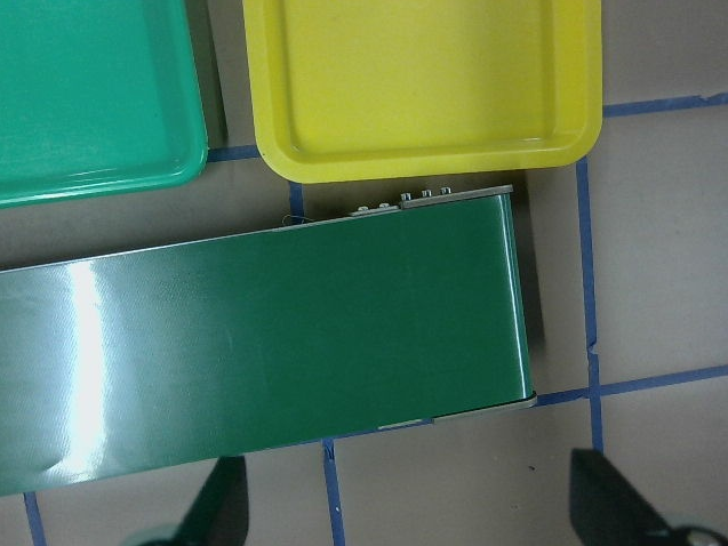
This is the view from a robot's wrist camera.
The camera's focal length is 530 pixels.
The spot at pixel column 213, row 393 — depth, in millimetres? Roughly is fine.
361
Can you see whether the spot at pixel column 509, row 472 or the spot at pixel column 276, row 342 is farther from the camera?
spot at pixel column 509, row 472
I'd like the distance from the camera to the spot at pixel column 690, row 264. Use millimetres. Roughly is fine.
454
the spot at pixel column 34, row 499 further than 300 mm from cam
True or false?
True.
Checking: how far is the spot at pixel column 201, row 291 from my camera right now, in millimetres? Roughly is fine.
353
